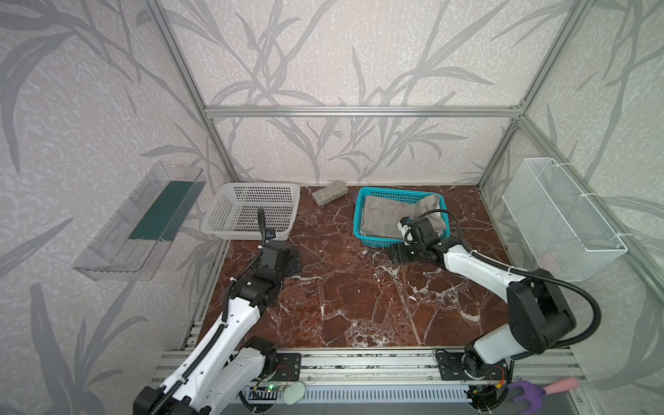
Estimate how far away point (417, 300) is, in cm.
89.4
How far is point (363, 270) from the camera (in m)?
0.963
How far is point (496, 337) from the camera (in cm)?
57.4
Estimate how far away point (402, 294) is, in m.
0.906
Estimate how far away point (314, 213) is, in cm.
114.5
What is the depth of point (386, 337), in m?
0.814
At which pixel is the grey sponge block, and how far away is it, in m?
(338, 189), 1.195 m
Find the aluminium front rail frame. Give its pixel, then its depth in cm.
(404, 380), 74.5 cm
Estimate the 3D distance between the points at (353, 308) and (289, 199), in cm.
55.1
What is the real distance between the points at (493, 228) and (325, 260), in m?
0.732
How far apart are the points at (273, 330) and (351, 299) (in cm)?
27.5
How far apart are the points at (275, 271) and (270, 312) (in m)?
0.352
